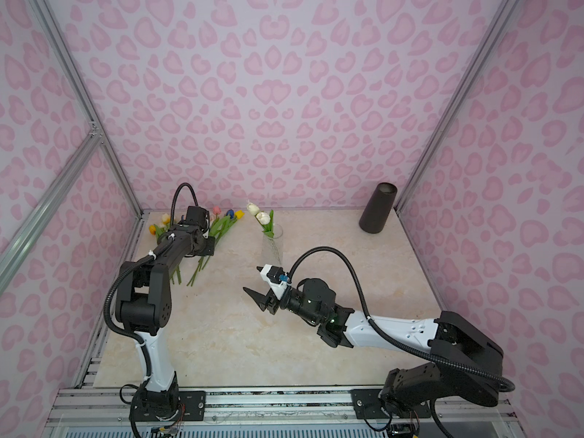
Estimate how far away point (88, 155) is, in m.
0.86
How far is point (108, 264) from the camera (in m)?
1.04
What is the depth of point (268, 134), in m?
0.99
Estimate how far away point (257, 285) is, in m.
0.99
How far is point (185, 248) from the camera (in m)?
0.69
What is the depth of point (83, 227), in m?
0.90
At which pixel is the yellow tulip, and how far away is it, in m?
(237, 215), 1.177 m
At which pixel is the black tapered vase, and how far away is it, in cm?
(376, 212), 107.9 cm
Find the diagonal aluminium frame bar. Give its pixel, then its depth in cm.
(57, 184), 74.6 cm
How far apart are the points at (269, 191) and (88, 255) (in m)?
0.72
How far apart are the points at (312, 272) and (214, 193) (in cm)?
53.5
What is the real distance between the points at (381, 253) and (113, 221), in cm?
106.8
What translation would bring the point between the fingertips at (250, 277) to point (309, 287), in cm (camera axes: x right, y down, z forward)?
13.4, -0.1, -14.2
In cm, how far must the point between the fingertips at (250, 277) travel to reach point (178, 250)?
21.0
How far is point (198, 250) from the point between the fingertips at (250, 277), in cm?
21.1
